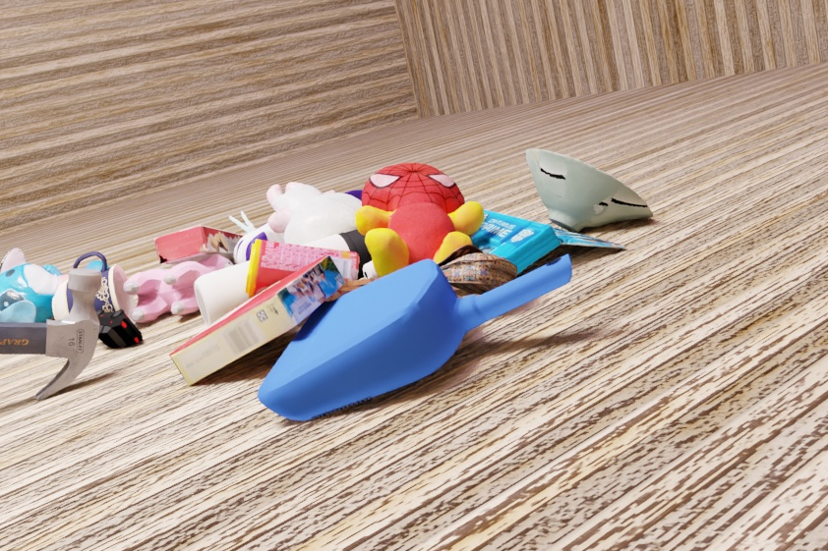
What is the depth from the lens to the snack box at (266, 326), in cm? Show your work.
Edge pixels: (174, 364), (345, 261)
Physical size across the view ≈ 20.4 cm
Size in the image = √((345 − 174)² + (364 − 261)²) = 200 px
Focal length ≈ 900 px
Depth = focal length × physical size / size in the image = 900 × 20.4 / 200 = 91.8 cm
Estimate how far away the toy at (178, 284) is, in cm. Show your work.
Edge pixels: (124, 288), (230, 264)
Physical size across the view ≈ 14.8 cm
Size in the image = √((230 − 124)² + (288 − 264)²) = 109 px
Depth = focal length × physical size / size in the image = 900 × 14.8 / 109 = 122.2 cm
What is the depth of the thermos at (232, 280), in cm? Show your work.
Edge pixels: (193, 290), (363, 239)
Physical size across the view ≈ 21.3 cm
Size in the image = √((363 − 193)² + (290 − 239)²) = 177 px
Depth = focal length × physical size / size in the image = 900 × 21.3 / 177 = 108.3 cm
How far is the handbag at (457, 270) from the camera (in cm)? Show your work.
Edge pixels: (340, 293), (495, 254)
Physical size across the view ≈ 16.7 cm
Size in the image = √((495 − 340)² + (293 − 254)²) = 160 px
Depth = focal length × physical size / size in the image = 900 × 16.7 / 160 = 93.9 cm
